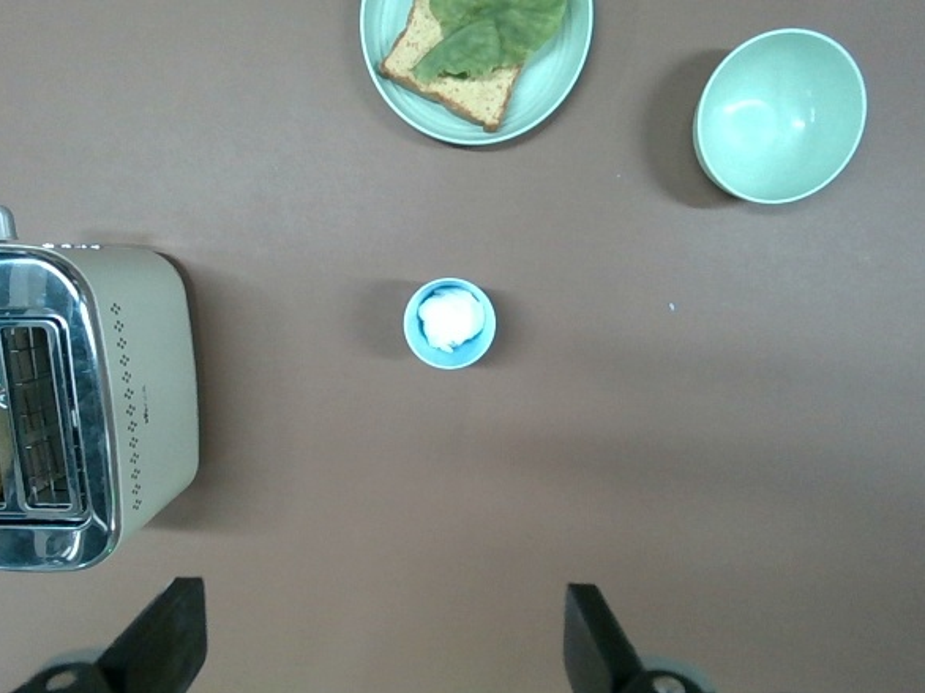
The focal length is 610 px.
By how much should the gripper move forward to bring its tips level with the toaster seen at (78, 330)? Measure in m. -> Estimated 0.283 m.
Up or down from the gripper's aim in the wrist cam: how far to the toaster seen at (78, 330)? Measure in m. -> Should be 0.078 m up.
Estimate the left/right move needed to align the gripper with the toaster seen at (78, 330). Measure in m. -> 0.241 m left, approximately.
